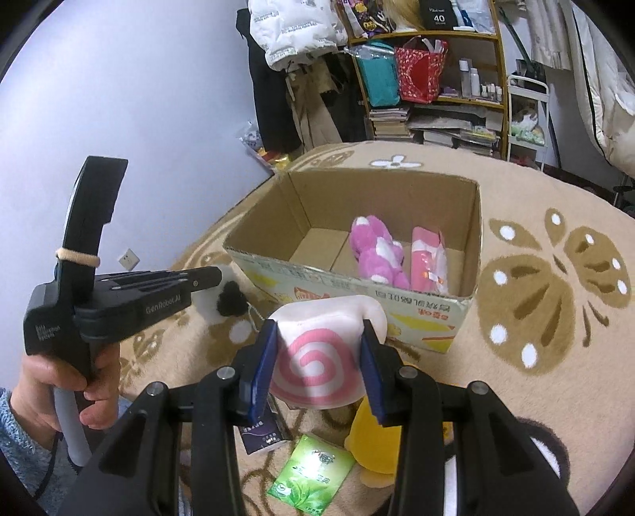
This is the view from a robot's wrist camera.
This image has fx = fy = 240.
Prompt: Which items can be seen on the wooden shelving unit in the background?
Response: Bags, bottles, and stacked books or papers

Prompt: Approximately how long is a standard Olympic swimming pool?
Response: A standard Olympic swimming pool is 50 metres long.

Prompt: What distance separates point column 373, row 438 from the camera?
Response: 15.5 cm

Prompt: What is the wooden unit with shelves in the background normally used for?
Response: Storing and organising items

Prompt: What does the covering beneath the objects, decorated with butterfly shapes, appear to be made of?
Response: It appears to be made of a soft, fleecy fabric.

